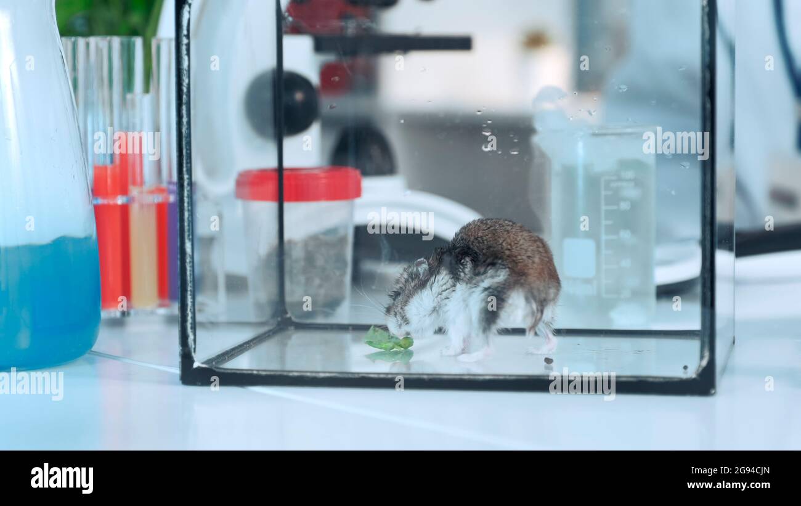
As the crow flies, the red jar lid seen at x=300, y=184 to point x=475, y=376 is 16.2 cm.
The test tube seen at x=113, y=159 sits deeper in the scene than the hamster seen at x=478, y=289, by 13.4 cm.
The plastic jar has a depth from the camera of 68.7 cm.
